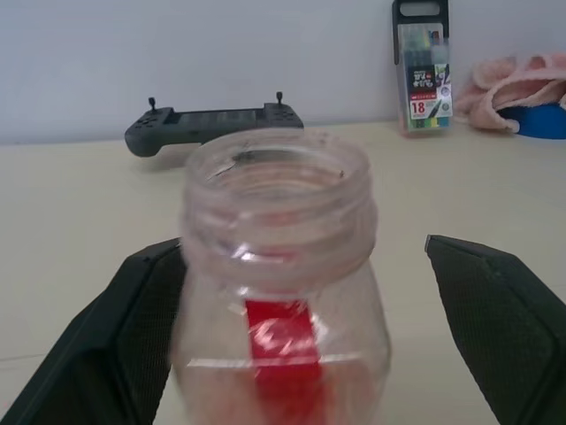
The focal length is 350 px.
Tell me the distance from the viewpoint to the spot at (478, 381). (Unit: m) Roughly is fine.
0.08 m

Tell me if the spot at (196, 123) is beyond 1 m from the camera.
no

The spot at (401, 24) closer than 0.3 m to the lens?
no

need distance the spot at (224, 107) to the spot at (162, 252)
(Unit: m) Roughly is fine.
0.49 m

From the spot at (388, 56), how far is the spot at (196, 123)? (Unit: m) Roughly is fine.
0.31 m

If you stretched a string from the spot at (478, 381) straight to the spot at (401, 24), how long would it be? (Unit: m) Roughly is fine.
0.53 m

